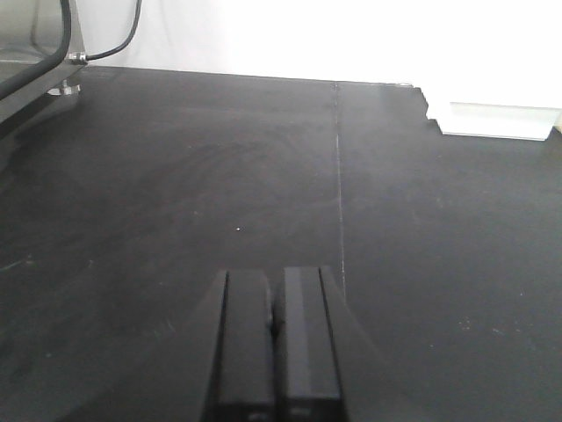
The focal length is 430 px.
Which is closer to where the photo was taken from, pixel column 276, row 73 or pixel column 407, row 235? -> pixel column 407, row 235
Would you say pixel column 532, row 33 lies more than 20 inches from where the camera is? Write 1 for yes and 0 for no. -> 1
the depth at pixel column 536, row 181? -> around 18.7 inches
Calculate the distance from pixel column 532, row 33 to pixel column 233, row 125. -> around 19.7 inches
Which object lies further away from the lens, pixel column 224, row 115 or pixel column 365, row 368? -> pixel column 224, row 115
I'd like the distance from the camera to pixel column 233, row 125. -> around 23.1 inches
